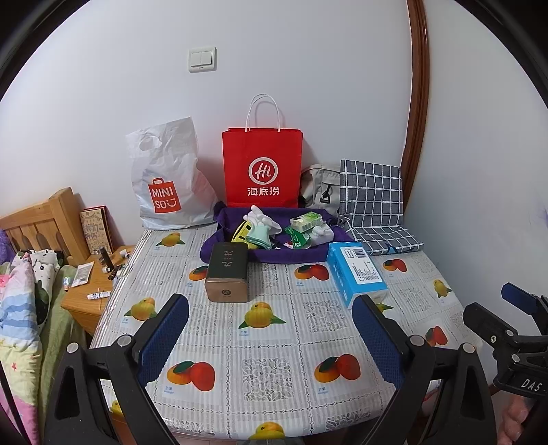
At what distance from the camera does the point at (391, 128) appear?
I'd say 65.4 centimeters.
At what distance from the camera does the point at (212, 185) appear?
I'd say 72.2 centimeters.
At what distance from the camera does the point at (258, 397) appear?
I'd say 25.6 centimeters.
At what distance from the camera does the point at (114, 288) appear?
I'd say 39.9 centimeters.
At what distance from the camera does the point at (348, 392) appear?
I'd say 25.8 centimeters.
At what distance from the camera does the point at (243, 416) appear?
I'd say 22.9 centimeters.
